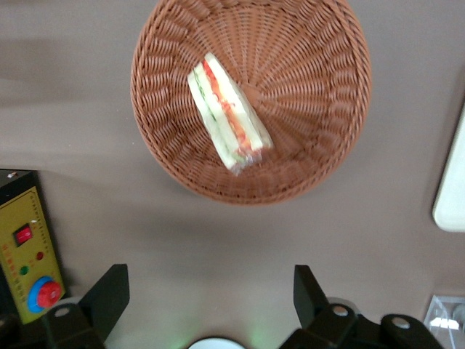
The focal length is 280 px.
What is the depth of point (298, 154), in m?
0.409
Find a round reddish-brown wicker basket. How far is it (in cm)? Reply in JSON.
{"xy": [320, 153], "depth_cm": 38.6}
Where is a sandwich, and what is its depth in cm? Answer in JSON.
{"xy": [227, 112], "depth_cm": 31.6}
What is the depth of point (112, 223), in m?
0.497
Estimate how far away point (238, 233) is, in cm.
48.8
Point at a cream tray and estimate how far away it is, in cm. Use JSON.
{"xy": [452, 182], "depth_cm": 42.4}
